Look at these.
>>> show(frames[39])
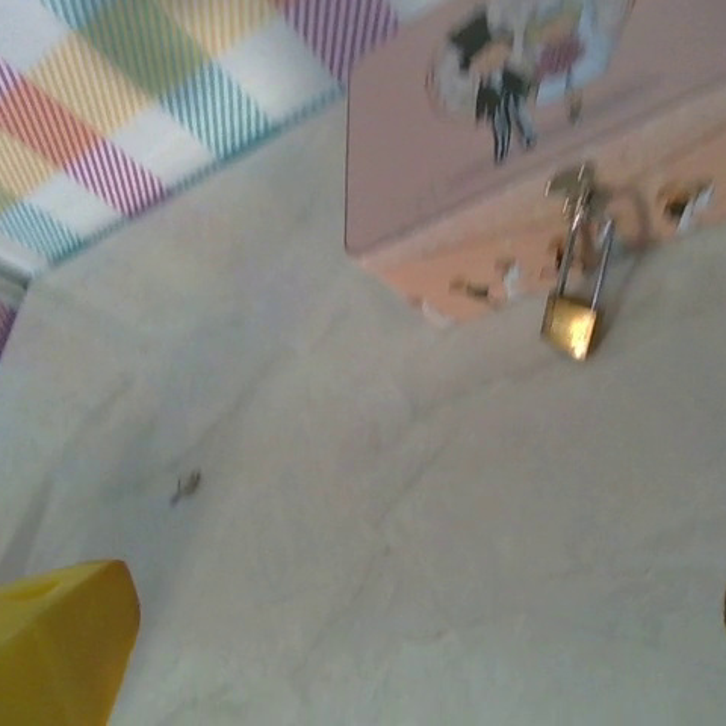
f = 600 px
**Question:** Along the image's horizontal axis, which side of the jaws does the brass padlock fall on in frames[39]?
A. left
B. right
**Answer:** B

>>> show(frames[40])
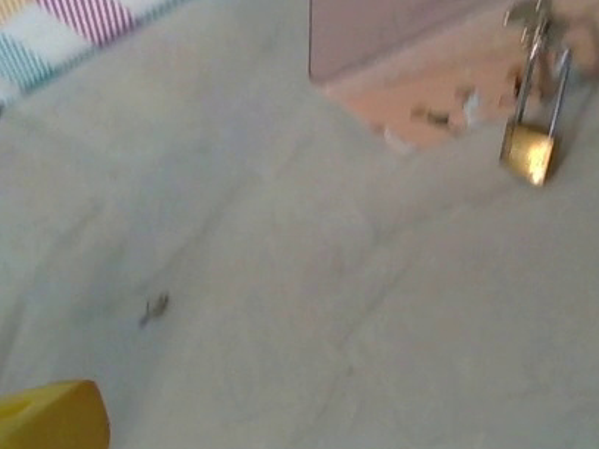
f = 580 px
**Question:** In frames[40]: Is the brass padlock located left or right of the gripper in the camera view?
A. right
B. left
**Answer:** A

